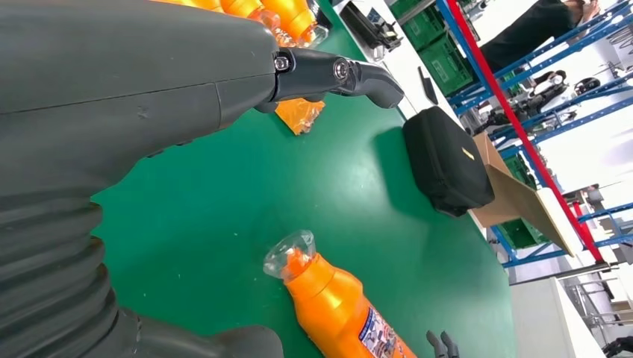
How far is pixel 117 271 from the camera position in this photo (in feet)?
0.736
